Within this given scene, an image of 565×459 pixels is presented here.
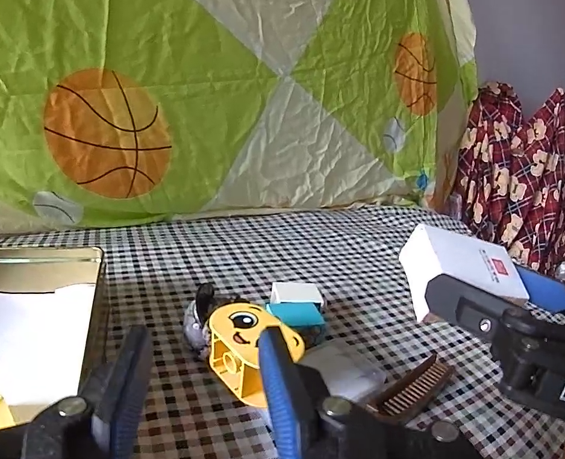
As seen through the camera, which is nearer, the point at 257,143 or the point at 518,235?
the point at 257,143

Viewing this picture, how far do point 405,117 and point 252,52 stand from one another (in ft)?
1.076

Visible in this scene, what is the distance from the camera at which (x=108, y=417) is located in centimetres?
6.5

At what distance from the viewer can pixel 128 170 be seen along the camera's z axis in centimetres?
40.6

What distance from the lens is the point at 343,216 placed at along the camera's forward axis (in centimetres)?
59.1

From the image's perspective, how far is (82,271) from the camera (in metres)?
0.284

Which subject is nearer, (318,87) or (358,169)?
(318,87)

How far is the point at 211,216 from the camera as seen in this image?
509 millimetres

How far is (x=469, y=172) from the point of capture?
79.6 cm

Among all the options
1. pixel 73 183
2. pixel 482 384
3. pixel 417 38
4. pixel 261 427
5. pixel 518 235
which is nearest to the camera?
pixel 261 427

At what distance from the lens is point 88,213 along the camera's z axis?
0.417 meters

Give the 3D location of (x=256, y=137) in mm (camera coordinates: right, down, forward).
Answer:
(-33, -126, 491)

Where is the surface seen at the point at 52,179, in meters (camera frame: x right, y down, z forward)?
(-0.262, -0.061, 0.361)

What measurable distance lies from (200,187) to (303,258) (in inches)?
6.44

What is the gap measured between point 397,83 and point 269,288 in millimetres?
462

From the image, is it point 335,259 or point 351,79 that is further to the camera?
point 351,79

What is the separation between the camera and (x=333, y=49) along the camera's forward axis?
0.515 meters

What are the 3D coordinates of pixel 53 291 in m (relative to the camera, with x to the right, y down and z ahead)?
(-0.202, 0.056, 0.279)

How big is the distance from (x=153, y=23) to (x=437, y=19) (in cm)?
58.5

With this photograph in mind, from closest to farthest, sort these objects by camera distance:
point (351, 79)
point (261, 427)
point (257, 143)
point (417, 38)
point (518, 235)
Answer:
point (261, 427) < point (257, 143) < point (351, 79) < point (417, 38) < point (518, 235)

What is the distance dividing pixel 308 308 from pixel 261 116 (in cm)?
30.0

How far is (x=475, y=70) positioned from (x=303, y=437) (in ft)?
2.873

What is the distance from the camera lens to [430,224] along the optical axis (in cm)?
60.4
